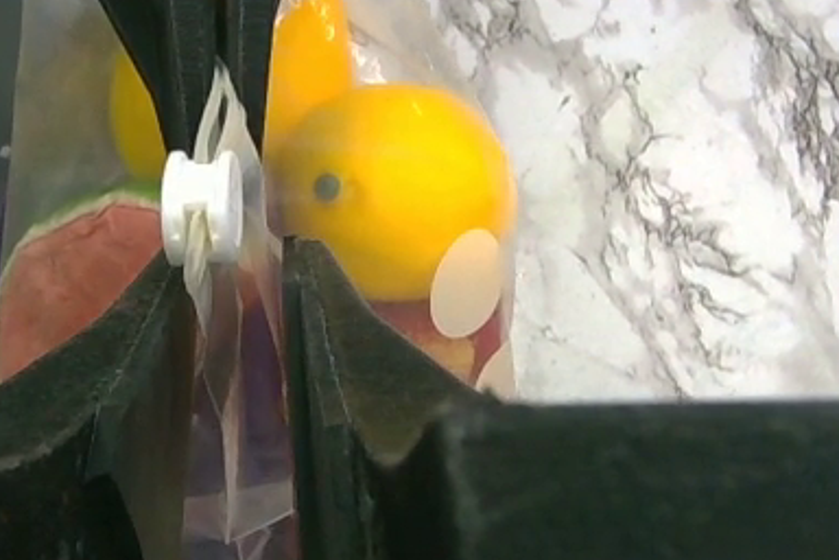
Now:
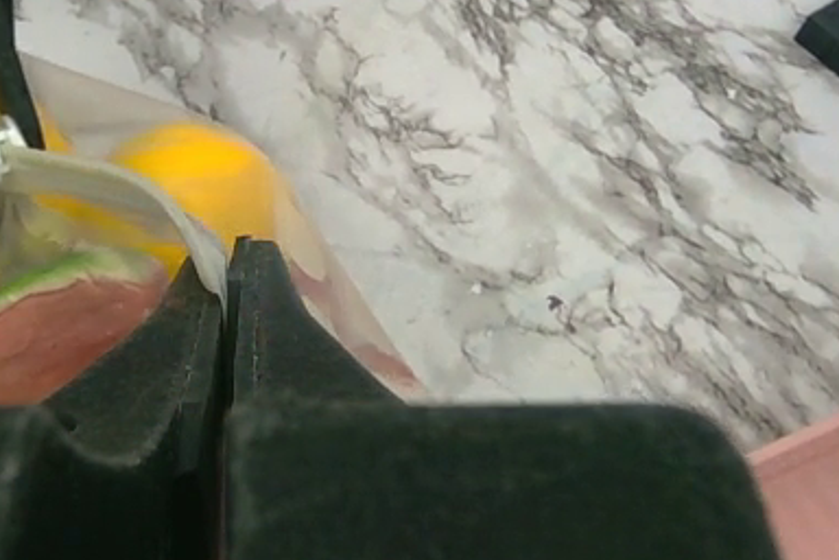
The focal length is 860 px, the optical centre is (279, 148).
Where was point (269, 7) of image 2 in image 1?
[566, 42]
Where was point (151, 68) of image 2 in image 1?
[416, 66]
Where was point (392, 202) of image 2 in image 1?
[642, 313]
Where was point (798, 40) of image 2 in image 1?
out of view
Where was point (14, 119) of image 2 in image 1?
moved
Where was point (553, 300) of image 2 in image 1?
hidden
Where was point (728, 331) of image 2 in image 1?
out of view
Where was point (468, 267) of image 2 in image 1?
hidden
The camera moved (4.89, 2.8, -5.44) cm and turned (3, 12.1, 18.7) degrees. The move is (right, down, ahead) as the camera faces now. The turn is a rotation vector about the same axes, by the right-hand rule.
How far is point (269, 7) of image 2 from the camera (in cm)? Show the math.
Match in image 1: (566, 42)
Lens distortion: small
Corrected for the turn = (566, 42) rotated by (-3, -12.1, -18.7) degrees = (338, 37)
Disparity in x = 338 - 269 = 69 px
Pixels from centre = 338 - 279 = 59 px
Depth = (focal length × move right - pixels from centre × move ahead) / disparity = (860 × 4.89 - 59 × (-5.44)) / 69 = (4205.4 - (-320.96)) / 69 = 4526.36 / 69 = 65.6 cm
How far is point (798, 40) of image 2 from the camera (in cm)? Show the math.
Match in image 1: out of view, so can't triangulate
Depth ≈ 57.6 cm
